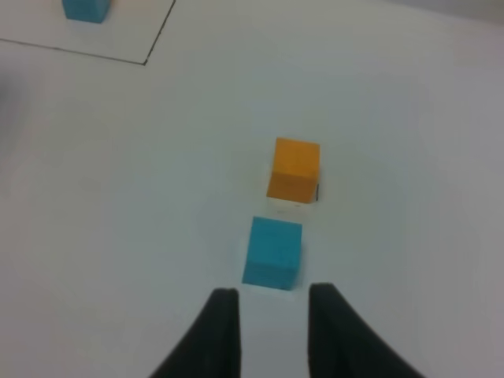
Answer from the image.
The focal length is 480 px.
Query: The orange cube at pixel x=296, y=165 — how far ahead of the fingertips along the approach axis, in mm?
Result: 287 mm
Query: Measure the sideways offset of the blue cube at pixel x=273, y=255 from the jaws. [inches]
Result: right 0.7 in
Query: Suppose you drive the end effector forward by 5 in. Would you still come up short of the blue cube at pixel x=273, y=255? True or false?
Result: true
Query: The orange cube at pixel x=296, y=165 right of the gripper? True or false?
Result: true
